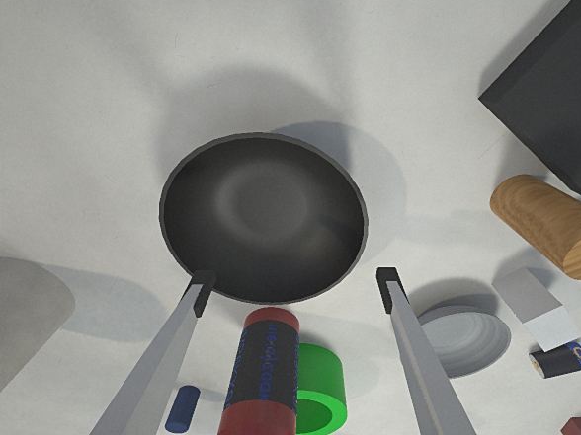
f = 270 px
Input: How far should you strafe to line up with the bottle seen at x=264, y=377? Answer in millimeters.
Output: Left by 30 millimetres.
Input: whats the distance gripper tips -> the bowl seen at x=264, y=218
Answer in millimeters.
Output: 80 millimetres.
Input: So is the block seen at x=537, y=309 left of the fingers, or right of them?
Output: Right.
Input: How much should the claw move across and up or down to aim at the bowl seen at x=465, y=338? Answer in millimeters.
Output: Right by 178 millimetres / down by 173 millimetres.
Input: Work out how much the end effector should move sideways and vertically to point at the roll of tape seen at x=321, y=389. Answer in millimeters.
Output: Right by 17 millimetres / down by 187 millimetres.
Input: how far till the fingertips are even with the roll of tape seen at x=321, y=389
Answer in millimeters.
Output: 29 millimetres.
